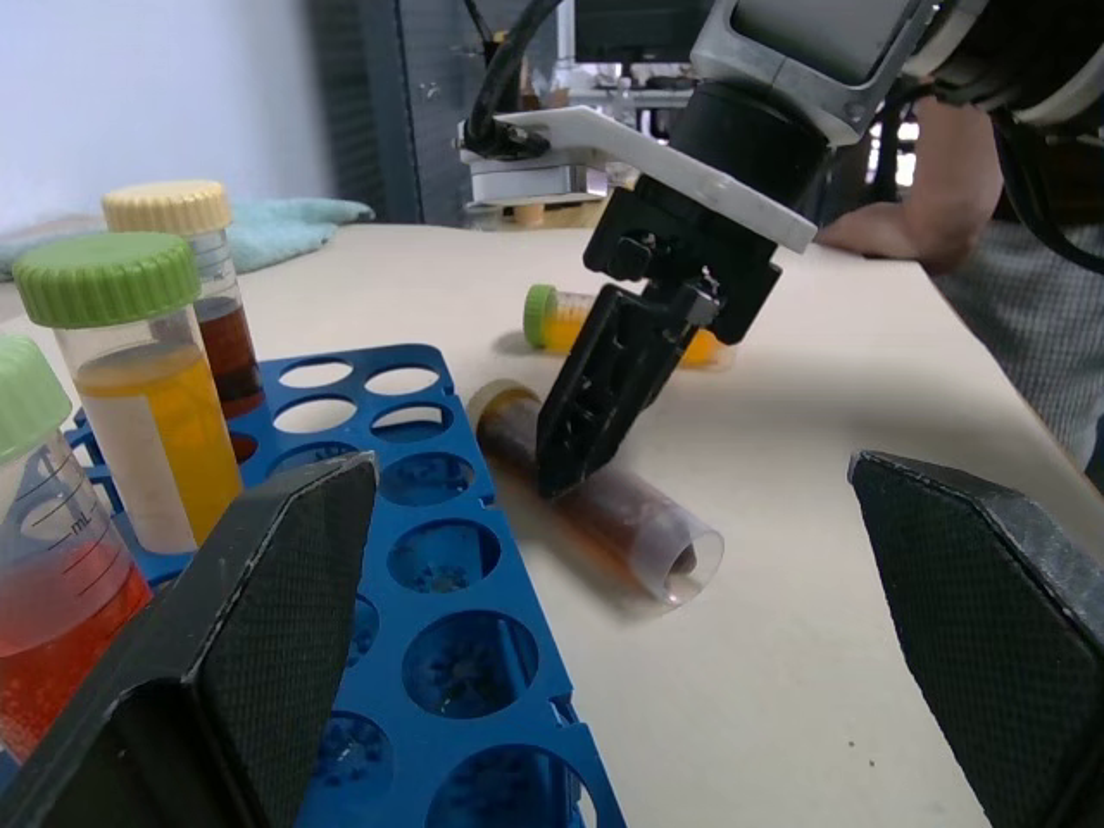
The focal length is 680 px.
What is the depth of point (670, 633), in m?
0.199
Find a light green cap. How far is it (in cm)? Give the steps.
Location: (542, 294)
Endpoints: (530, 344), (545, 285)
Size in pixels = sqrt((545 - 530)**2 + (344 - 285)**2) = 61 px
Actual size ~ 3.5 cm
Distance = focal length * actual size / size in pixels = 680 * 3.5 / 61 = 39.0 cm
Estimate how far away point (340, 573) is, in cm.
8.6
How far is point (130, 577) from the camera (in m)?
0.122
